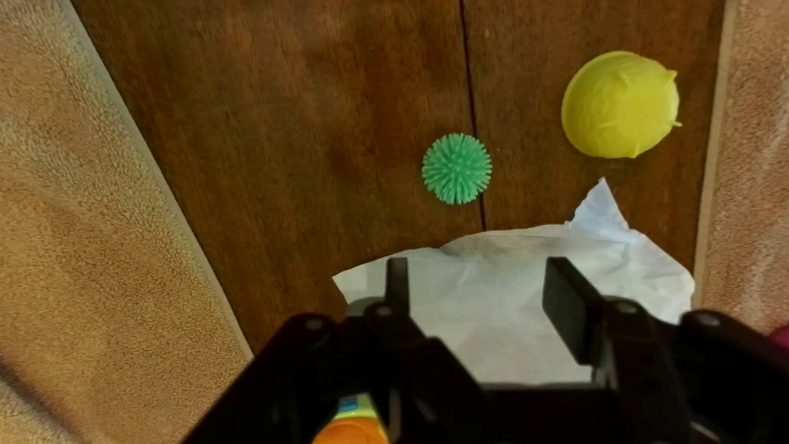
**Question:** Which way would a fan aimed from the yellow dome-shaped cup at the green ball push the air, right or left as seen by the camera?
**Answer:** Left

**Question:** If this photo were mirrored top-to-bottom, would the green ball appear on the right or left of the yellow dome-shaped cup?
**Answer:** Left

